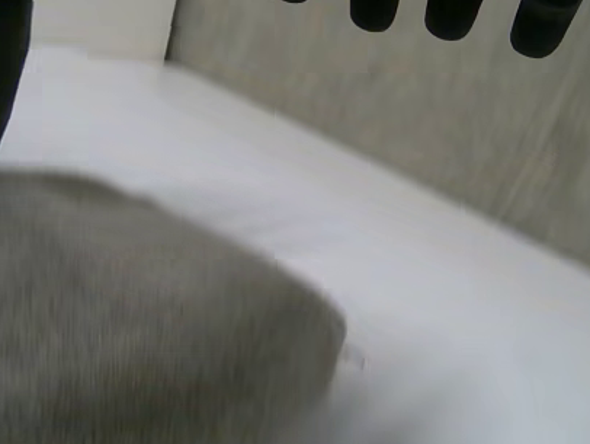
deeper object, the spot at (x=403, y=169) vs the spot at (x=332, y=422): the spot at (x=403, y=169)
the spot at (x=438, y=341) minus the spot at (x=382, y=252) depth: -10.3 cm
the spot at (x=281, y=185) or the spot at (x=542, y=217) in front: the spot at (x=281, y=185)
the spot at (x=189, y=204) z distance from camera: 42.3 cm
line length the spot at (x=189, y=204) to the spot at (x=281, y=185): 11.9 cm
